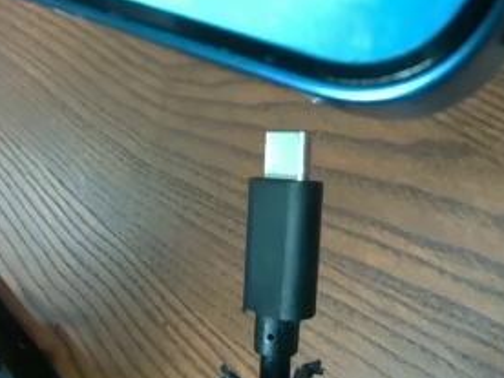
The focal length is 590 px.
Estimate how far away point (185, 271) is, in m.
0.281
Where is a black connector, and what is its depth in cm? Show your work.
Location: (283, 214)
Opposite edges: (247, 262), (316, 266)
Span in pixels = √((316 − 247)² + (266 − 262)²) = 69 px
True span ≈ 1.1 cm
Depth = focal length × true span / span in pixels = 590 × 1.1 / 69 = 9.4 cm
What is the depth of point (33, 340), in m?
0.340
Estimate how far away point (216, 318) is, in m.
0.266
